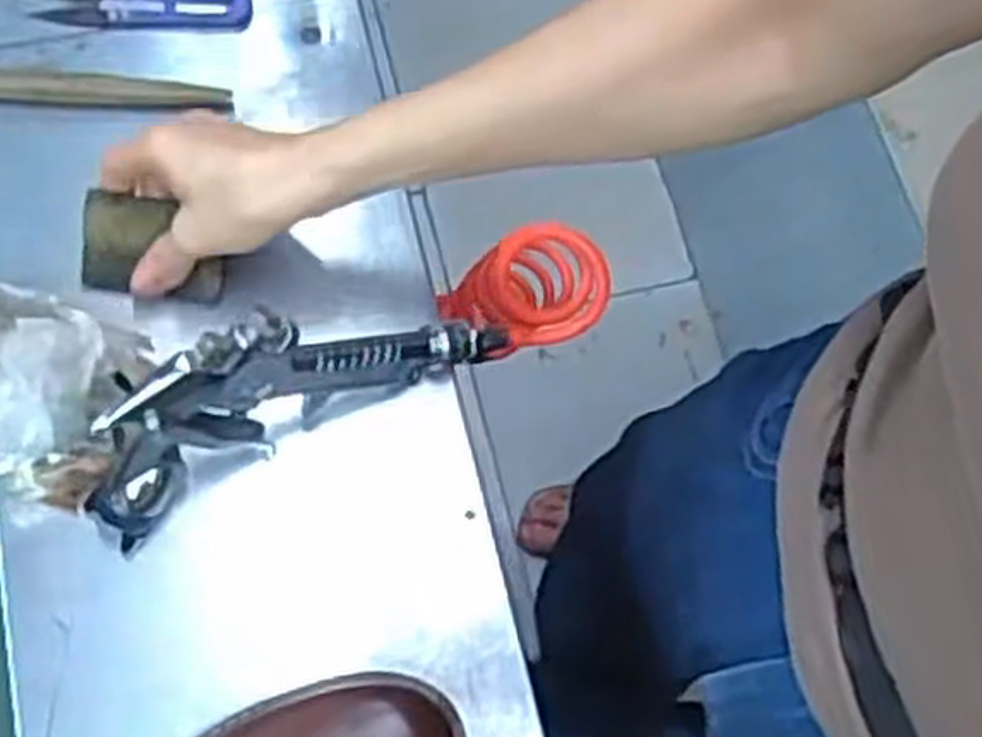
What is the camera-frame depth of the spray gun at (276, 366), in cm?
55.3
